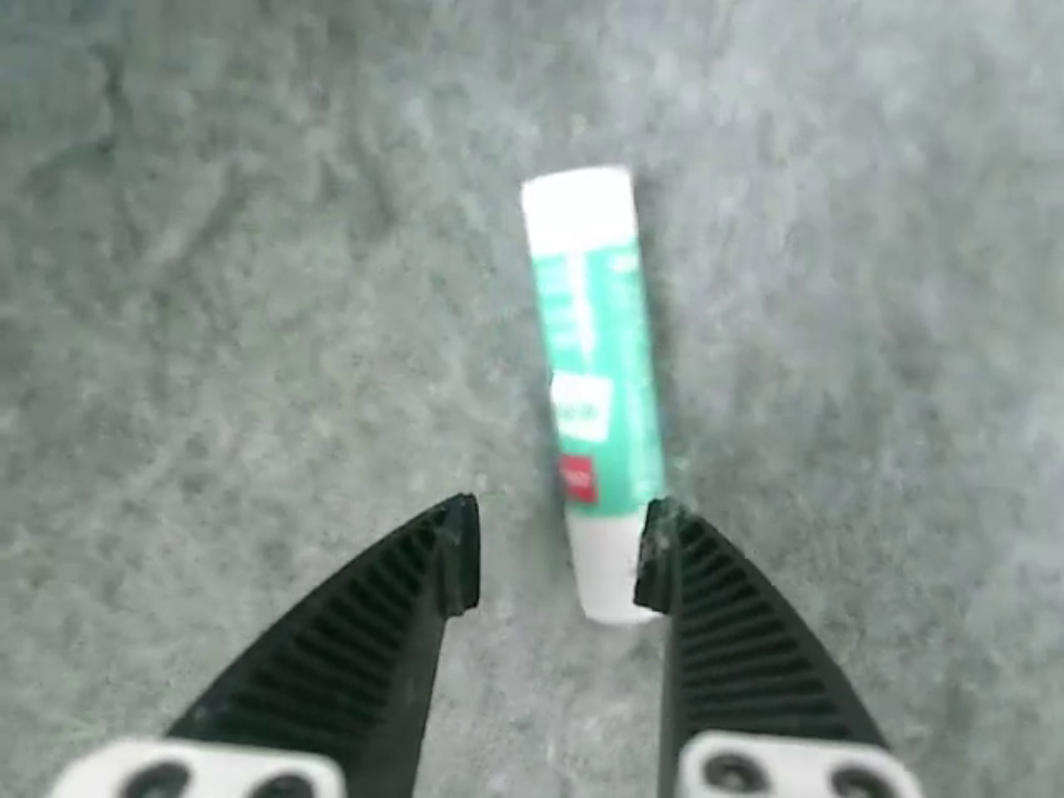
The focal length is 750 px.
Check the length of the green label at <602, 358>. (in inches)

1.9 in

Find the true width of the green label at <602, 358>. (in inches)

0.8 in

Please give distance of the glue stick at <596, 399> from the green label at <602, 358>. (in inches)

0.3 in

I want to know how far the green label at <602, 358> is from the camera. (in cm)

13.6 cm

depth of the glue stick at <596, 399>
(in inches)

5.4 in

